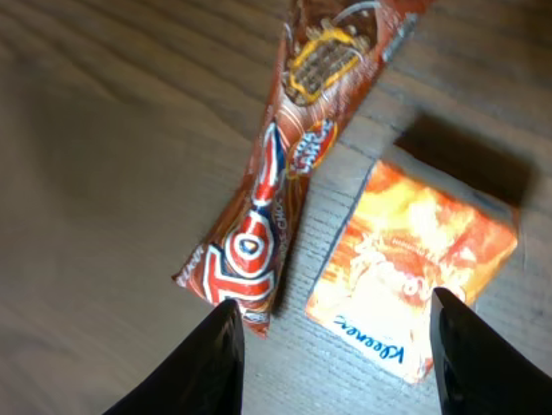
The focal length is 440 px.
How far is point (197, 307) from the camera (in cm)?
23.3
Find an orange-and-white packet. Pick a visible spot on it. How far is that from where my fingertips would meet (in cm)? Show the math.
Where the fingertips would meet: at (323, 331), depth ≈ 9.5 cm
Orange-and-white packet: at (428, 236), depth ≈ 14.4 cm
Forward = object depth − fingertip depth = 14.4 − 9.5 = 4.9 cm
Right of the fingertips ≈ 3.4 cm
Down from the fingertips ≈ -1.4 cm
Total distance = √(forward² + right² + down²) = √(4.9² + 3.4² + (-1.4)²) = 6.1 cm
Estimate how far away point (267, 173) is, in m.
0.156
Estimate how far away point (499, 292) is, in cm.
16.8
